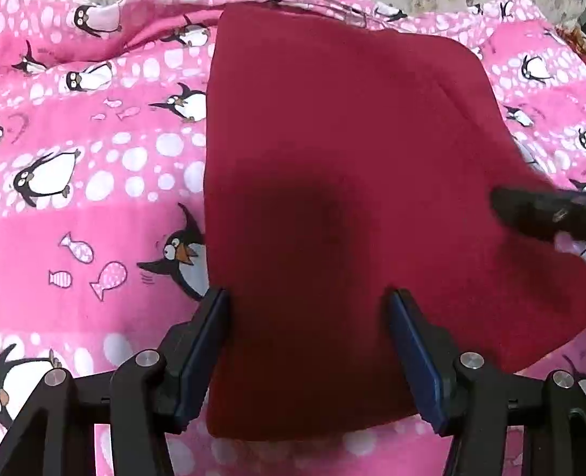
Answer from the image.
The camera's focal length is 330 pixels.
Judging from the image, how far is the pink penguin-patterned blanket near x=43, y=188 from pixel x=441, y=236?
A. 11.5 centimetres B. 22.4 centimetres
B. 22.4 centimetres
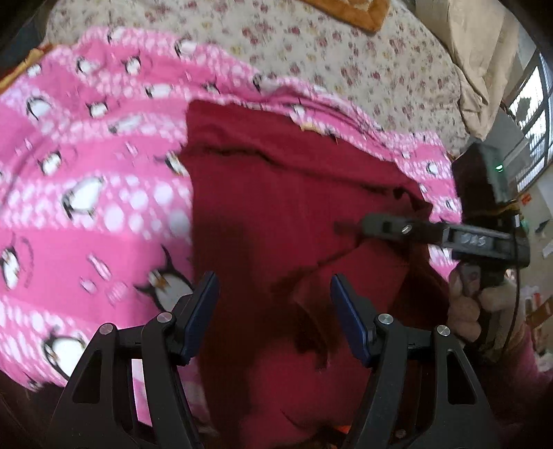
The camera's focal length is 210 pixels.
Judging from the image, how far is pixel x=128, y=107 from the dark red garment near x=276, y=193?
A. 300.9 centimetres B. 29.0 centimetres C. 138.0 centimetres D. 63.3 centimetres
B. 29.0 centimetres
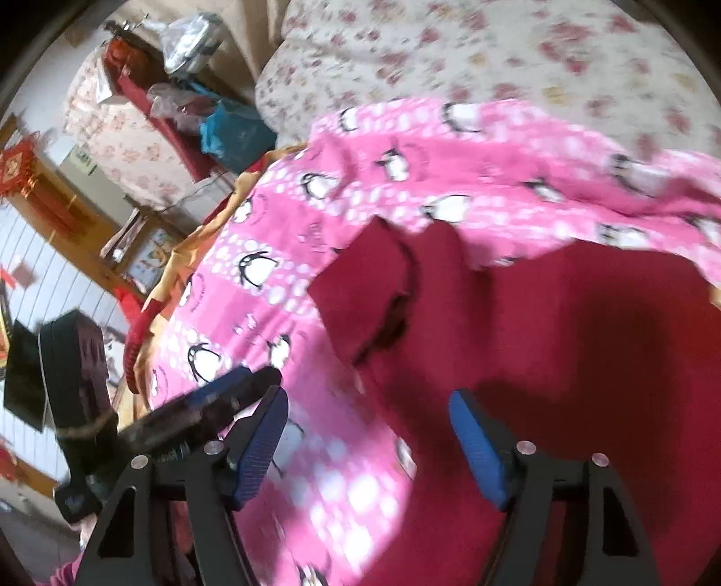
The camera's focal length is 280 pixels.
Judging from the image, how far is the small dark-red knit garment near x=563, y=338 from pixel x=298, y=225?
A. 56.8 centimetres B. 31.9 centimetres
B. 31.9 centimetres
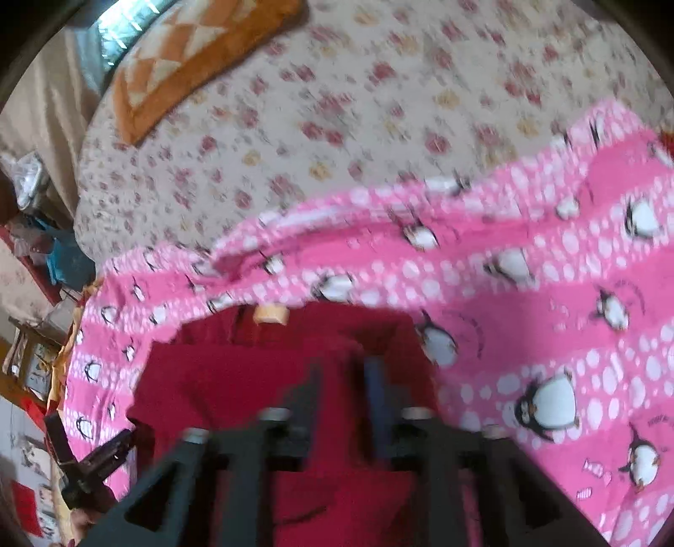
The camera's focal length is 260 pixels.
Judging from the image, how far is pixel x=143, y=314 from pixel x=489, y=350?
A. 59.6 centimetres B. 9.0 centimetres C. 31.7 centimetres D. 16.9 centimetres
A. 59.6 centimetres
